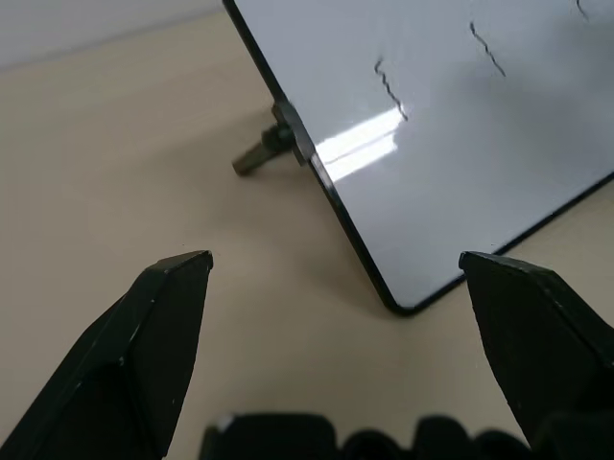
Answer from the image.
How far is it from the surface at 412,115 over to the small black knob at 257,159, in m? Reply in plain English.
The vector from the surface at 412,115 to the small black knob at 257,159 has a length of 0.100 m.
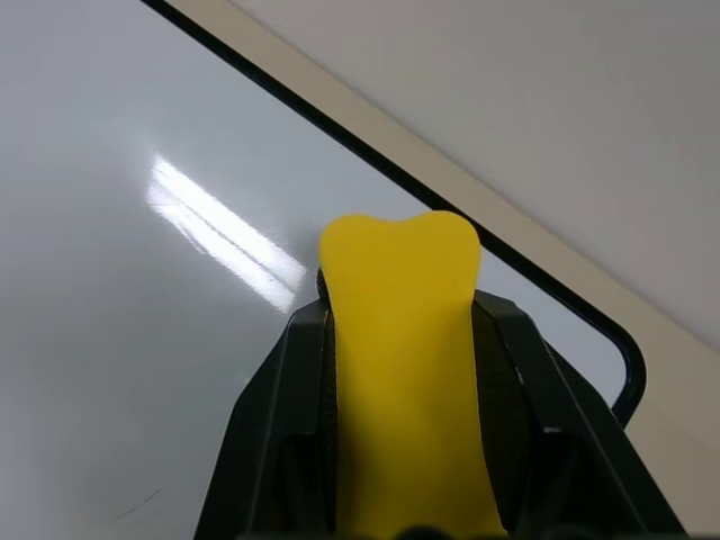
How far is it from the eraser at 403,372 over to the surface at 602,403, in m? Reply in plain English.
The vector from the eraser at 403,372 to the surface at 602,403 has a length of 0.034 m.
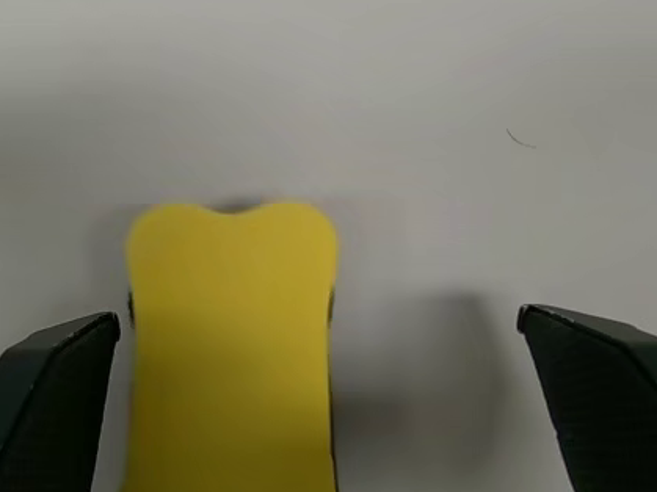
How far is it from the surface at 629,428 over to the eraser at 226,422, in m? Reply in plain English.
The vector from the surface at 629,428 to the eraser at 226,422 has a length of 0.052 m.
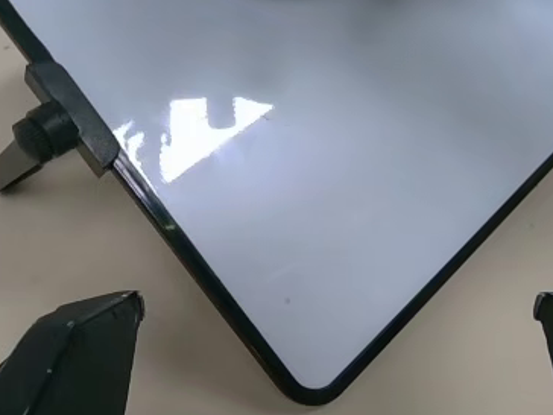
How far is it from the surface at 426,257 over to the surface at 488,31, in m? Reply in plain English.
The vector from the surface at 426,257 to the surface at 488,31 has a length of 0.102 m.
